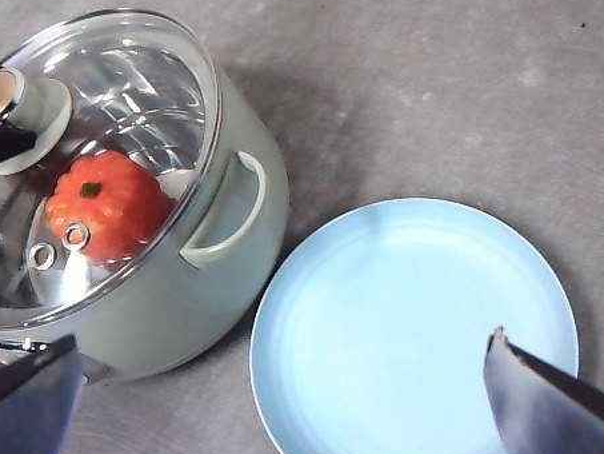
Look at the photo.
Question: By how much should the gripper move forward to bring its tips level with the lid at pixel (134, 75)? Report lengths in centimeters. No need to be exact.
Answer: roughly 35 centimeters

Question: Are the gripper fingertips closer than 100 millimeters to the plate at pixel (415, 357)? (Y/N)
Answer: N

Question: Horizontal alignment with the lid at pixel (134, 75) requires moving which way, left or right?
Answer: left

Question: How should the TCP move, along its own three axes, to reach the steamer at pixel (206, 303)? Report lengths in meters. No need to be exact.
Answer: 0.05 meters left; 0.11 meters down; 0.22 meters forward

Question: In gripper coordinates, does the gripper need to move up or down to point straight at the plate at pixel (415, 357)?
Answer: down

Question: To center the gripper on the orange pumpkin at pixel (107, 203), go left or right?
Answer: left

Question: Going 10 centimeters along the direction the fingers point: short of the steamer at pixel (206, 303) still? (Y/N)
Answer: Y

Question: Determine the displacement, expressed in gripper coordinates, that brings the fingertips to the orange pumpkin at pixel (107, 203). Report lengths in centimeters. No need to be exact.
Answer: 12 centimeters left; 5 centimeters down; 27 centimeters forward

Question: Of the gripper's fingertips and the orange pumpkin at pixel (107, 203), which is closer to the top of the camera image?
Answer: the orange pumpkin at pixel (107, 203)

